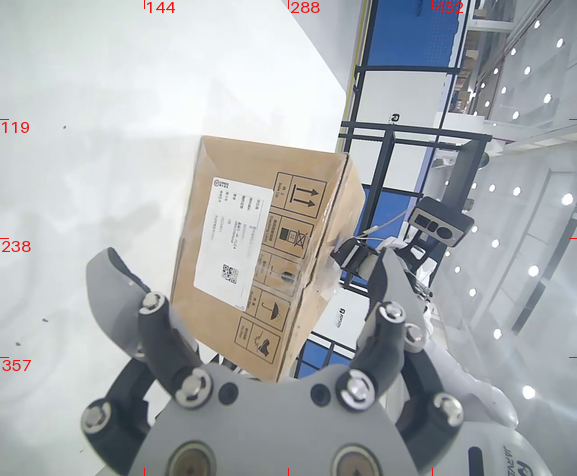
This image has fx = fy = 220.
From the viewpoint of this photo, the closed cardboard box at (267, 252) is two hundred seven millimetres away.
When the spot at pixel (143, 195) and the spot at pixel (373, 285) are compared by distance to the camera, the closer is the spot at pixel (373, 285).
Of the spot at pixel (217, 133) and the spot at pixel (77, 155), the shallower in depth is the spot at pixel (77, 155).
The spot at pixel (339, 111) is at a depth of six hundred thirty-seven millimetres.
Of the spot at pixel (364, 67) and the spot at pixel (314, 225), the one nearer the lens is the spot at pixel (314, 225).
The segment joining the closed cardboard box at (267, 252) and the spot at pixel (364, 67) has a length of three thousand two hundred thirty-six millimetres.
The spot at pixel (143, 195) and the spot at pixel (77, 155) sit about fifty-seven millimetres from each other.
